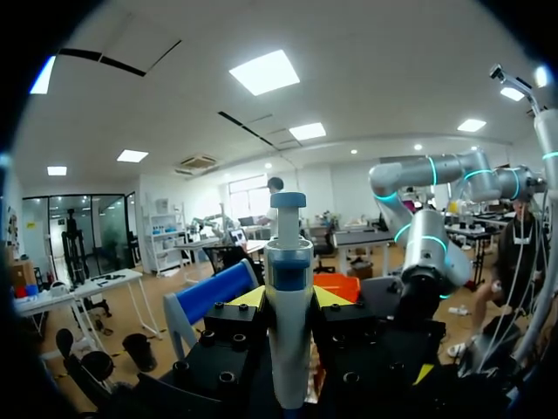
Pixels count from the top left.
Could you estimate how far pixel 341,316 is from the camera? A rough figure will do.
I'd say 7 cm.

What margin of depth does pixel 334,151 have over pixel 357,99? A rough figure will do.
Close to 212 cm.

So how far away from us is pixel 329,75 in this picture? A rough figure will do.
That's 161 cm.

